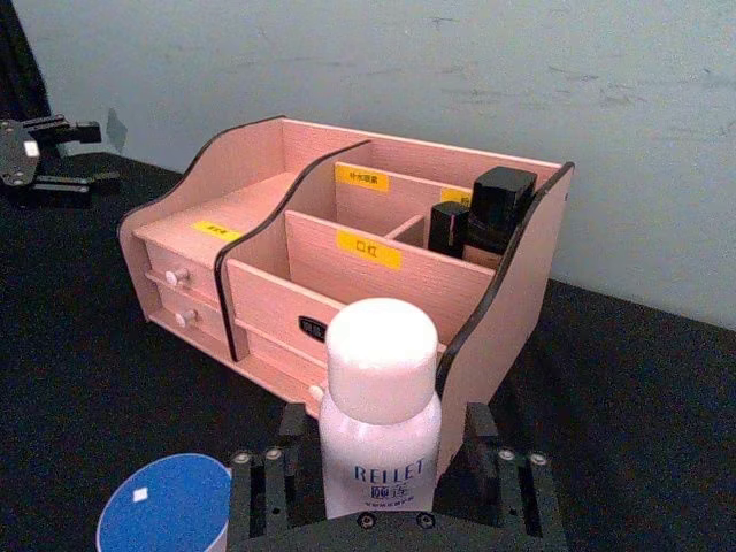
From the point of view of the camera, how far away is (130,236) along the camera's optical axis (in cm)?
35.0

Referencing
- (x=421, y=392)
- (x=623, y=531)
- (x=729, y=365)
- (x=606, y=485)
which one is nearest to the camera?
(x=421, y=392)

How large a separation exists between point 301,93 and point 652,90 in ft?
1.171

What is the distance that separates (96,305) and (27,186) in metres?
0.118

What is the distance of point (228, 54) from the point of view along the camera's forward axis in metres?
0.568

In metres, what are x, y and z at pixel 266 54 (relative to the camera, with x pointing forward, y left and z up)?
(0.535, 0.117, 0.264)

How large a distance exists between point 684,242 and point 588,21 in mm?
197

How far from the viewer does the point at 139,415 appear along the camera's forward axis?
0.974 ft

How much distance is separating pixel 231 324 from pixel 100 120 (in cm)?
69.4

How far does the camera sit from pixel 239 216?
0.369 m

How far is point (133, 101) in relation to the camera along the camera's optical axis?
2.369 ft

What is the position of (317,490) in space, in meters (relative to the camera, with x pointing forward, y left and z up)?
(0.252, 0.026, -0.120)

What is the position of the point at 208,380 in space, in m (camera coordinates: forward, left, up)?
(0.325, 0.112, -0.075)

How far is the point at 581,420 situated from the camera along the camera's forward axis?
0.292 m

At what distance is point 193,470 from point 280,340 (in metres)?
0.107

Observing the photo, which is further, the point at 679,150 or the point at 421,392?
the point at 679,150

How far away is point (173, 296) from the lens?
1.205ft

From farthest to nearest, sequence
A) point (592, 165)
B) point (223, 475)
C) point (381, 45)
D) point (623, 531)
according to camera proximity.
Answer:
1. point (381, 45)
2. point (592, 165)
3. point (623, 531)
4. point (223, 475)

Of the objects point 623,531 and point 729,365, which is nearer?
point 623,531

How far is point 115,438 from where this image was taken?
0.924ft

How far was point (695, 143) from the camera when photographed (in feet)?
1.129

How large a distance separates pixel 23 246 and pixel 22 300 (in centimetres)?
12.7

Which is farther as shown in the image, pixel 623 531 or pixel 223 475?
pixel 623 531
